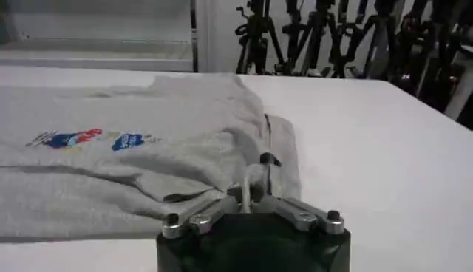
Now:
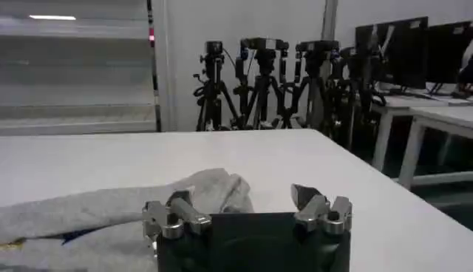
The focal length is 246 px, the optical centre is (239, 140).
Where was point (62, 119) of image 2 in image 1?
[96, 53]
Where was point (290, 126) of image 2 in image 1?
[343, 77]
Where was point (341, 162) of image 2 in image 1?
[432, 129]
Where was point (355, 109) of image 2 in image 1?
[429, 62]
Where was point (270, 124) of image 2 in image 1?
[319, 73]
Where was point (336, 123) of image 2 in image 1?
[404, 76]
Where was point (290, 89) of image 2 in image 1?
[350, 31]
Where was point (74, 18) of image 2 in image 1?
out of view
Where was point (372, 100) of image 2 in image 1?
[459, 48]
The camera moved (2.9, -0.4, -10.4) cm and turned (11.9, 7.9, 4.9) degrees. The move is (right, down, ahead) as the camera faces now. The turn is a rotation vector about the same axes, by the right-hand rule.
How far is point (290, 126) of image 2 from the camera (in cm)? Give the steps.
Match in image 1: (343, 77)
Lens distortion: small
Without the rotation = (343, 77) rotated by (-11.9, -7.9, -4.9) degrees = (299, 124)
Shift in x = 299 − 290 = 9 px, too small to triangulate
Depth by eye ≈ 135.6 cm
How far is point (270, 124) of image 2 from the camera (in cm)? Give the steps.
Match in image 1: (319, 73)
Lens distortion: small
Without the rotation = (319, 73) rotated by (-11.9, -7.9, -4.9) degrees = (277, 122)
Shift in x = 277 − 270 = 7 px, too small to triangulate
Depth by eye ≈ 134.1 cm
